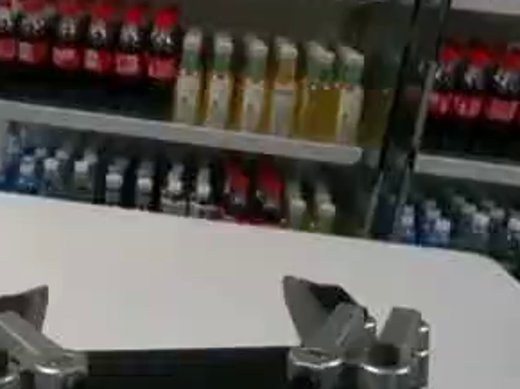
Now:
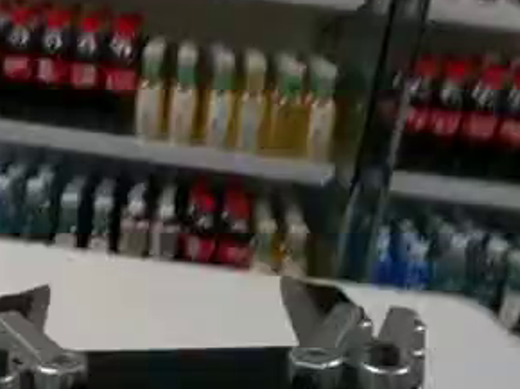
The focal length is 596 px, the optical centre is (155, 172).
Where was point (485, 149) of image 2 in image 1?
[506, 132]
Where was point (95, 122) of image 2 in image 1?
[137, 108]
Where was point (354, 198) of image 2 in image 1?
[380, 178]
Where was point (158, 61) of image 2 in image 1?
[196, 51]
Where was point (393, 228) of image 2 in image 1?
[417, 207]
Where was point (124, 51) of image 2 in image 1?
[165, 41]
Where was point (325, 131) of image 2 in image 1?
[353, 116]
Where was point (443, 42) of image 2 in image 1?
[467, 30]
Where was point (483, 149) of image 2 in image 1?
[504, 132]
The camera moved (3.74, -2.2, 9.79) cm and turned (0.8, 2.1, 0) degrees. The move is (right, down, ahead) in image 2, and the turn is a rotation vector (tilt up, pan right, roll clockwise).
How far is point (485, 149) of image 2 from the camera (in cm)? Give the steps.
Match in image 1: (506, 132)
Lens distortion: small
Without the rotation = (506, 132) rotated by (-0.8, -2.1, 0) degrees = (477, 141)
Shift in x = 477 - 485 = -8 px, too small to triangulate
Estimated depth ≈ 126.0 cm
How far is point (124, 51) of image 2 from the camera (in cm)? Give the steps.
Match in image 1: (165, 41)
Lens distortion: small
Without the rotation = (165, 41) rotated by (-0.8, -2.1, 0) degrees = (143, 50)
Shift in x = 143 - 124 = 19 px
Pixels from centre = 143 - 155 = -12 px
Depth = (focal length × move right - pixels from centre × move ahead) / shift = (596 × 3.74 - (-12) × 9.79) / 19 = (2229.04 - (-117.48)) / 19 = 2346.52 / 19 = 123.5 cm
